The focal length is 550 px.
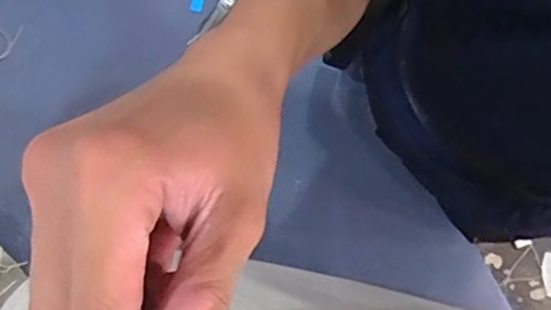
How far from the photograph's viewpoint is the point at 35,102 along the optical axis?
699mm

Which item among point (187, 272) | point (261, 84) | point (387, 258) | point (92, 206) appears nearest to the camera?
point (92, 206)

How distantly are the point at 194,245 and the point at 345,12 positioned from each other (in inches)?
9.00

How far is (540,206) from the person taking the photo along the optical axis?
0.514 metres

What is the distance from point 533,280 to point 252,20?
1419 mm

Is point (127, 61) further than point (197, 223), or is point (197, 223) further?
point (127, 61)

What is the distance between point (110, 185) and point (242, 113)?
0.060m

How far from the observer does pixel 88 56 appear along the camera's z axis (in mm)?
718

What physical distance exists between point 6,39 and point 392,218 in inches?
21.88

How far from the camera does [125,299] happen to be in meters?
0.150

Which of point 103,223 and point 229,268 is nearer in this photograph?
point 103,223

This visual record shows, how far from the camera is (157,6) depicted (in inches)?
28.62

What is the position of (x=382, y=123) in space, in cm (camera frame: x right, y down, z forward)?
(12.8, -3.8, 66.3)

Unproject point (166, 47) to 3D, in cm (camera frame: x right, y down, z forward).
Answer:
(-14.6, -14.4, 72.0)

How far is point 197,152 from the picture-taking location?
0.168 meters

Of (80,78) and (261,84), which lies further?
(80,78)

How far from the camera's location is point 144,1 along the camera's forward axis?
0.726 m

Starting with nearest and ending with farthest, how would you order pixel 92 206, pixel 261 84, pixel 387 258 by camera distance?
pixel 92 206
pixel 261 84
pixel 387 258

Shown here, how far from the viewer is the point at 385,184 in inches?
26.80

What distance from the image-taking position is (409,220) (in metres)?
0.680

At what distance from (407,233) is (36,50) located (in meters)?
0.537

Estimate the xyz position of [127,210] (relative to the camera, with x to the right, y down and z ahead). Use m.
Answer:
(-0.040, 0.015, 0.148)

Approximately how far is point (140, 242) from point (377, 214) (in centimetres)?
54.6
